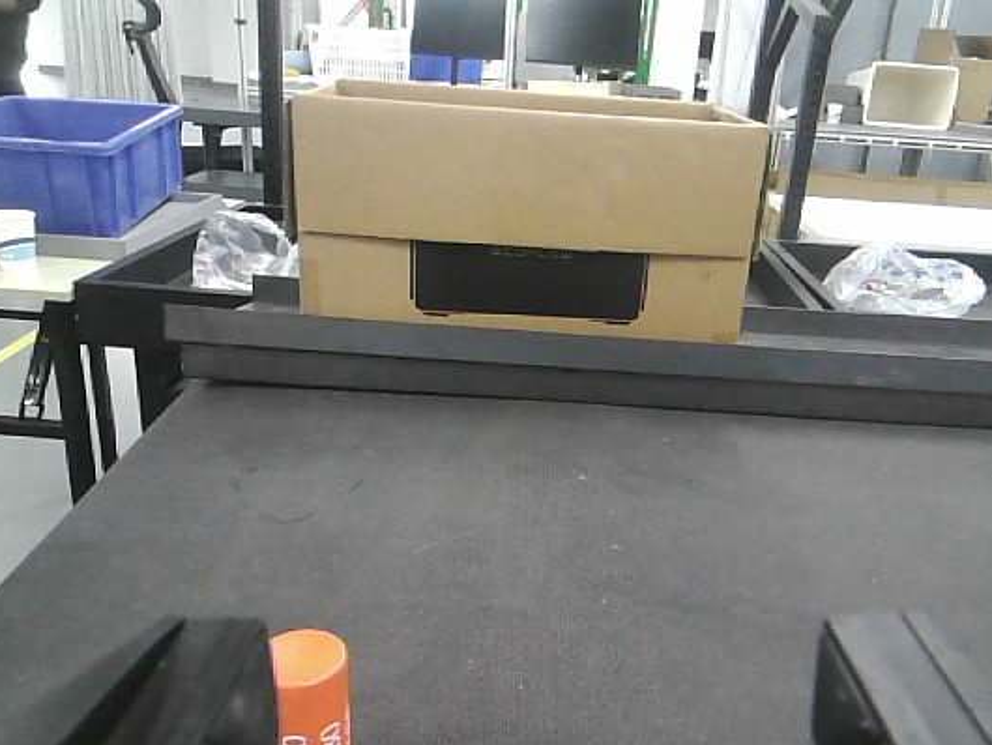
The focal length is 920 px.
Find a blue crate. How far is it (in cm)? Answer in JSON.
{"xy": [94, 167], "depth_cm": 140.9}
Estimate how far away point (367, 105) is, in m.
0.864
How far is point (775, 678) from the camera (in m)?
0.592
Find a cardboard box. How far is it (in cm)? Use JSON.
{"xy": [489, 206], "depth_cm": 90.3}
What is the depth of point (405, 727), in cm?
52.8
